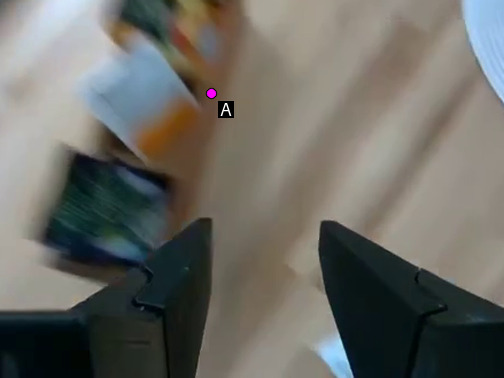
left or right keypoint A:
left
